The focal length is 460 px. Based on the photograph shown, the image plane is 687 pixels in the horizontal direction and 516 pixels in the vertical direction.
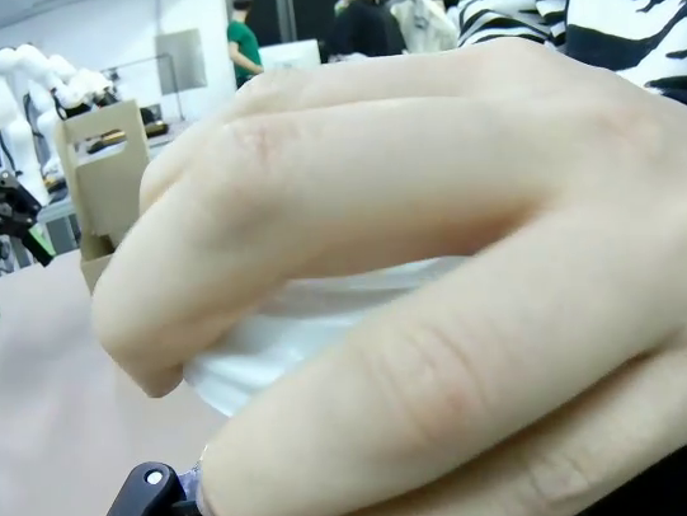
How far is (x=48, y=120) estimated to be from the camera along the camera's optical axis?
2.063 meters

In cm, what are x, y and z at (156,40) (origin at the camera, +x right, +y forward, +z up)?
(-248.0, 530.0, 287.0)

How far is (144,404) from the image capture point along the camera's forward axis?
341 millimetres

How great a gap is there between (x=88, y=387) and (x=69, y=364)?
0.185 ft

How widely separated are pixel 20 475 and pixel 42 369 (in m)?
0.155

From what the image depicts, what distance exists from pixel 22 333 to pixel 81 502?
0.324 m

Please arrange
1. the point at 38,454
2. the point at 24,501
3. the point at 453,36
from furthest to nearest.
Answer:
the point at 453,36 > the point at 38,454 > the point at 24,501

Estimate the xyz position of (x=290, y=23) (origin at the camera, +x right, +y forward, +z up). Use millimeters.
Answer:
(-771, 5875, 3269)

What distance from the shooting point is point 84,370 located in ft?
1.292

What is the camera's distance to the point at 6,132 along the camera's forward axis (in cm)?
157.7

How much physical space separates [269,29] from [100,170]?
6.200 m

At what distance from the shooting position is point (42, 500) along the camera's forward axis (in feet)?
0.812

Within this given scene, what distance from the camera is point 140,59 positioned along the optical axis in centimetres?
529.1

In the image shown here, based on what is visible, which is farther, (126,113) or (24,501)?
(126,113)

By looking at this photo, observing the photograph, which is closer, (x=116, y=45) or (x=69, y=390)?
(x=69, y=390)

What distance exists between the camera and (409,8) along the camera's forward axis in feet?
9.340

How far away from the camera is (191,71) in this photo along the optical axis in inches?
222.62
